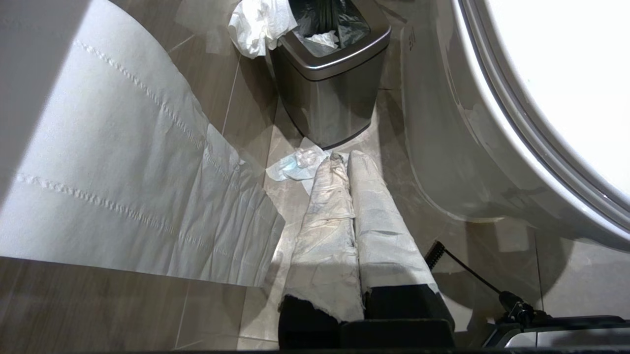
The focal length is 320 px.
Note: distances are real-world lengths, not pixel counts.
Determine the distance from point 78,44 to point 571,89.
37.9cm
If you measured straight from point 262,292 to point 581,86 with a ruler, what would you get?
63.6cm
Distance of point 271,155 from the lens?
83.5cm
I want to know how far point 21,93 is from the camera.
10.6cm
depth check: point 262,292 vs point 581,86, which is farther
point 262,292
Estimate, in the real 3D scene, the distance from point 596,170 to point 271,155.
66.8cm
